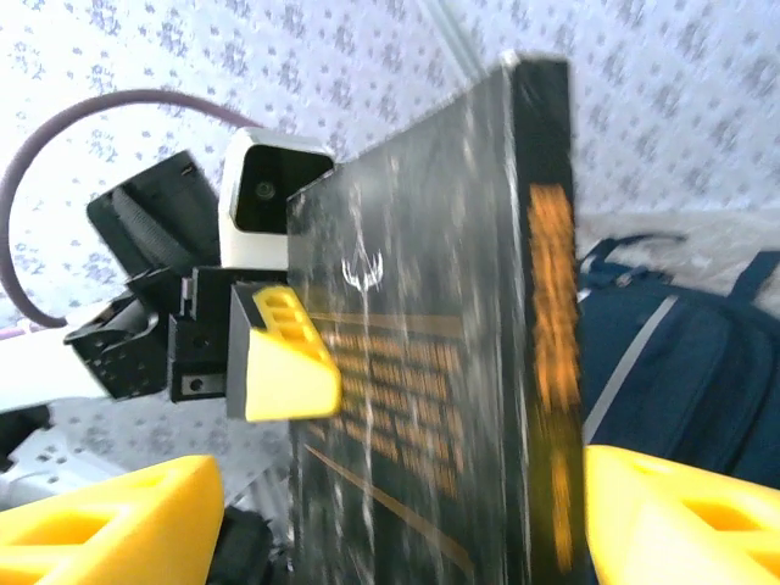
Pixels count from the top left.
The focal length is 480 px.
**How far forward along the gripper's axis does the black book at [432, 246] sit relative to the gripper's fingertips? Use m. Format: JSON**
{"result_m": 0.027}

